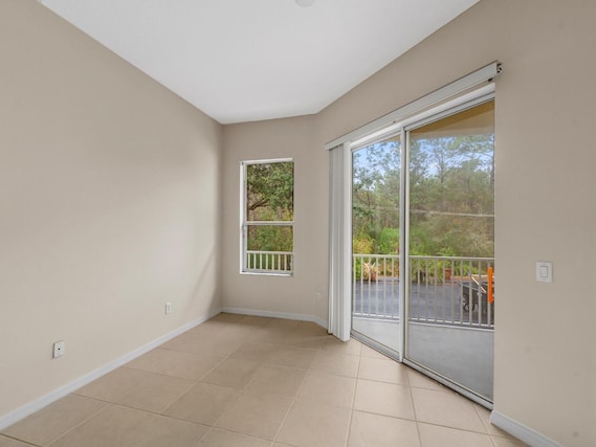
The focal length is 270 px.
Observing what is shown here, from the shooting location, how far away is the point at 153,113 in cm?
288

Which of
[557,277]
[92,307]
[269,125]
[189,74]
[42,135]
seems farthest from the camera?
[269,125]

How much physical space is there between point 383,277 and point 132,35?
3331 millimetres

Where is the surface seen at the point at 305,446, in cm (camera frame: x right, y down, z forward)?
(4, 128, 155)

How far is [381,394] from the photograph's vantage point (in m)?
2.06

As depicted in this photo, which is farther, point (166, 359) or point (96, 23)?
point (166, 359)

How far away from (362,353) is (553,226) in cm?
199

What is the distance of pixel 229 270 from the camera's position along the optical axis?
408cm

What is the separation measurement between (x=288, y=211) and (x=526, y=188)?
2773 mm

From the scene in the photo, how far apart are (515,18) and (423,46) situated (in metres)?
0.68

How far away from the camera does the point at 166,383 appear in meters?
2.23

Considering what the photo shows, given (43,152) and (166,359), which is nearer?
(43,152)

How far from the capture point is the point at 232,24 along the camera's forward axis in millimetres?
2035

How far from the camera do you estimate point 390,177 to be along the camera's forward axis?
110 inches

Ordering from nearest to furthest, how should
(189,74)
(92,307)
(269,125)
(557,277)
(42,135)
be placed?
(557,277)
(42,135)
(92,307)
(189,74)
(269,125)

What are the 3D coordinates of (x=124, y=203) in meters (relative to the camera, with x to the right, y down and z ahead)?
(-1.61, -0.18, 2.54)

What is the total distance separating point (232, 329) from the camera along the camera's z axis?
3.42 meters

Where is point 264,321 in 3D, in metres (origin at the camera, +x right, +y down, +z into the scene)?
(-0.45, 1.34, 3.69)

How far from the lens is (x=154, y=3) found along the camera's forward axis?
72.9 inches

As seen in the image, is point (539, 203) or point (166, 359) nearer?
point (539, 203)

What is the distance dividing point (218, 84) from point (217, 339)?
282cm

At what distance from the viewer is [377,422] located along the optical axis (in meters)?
1.76

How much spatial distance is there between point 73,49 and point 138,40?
47 cm
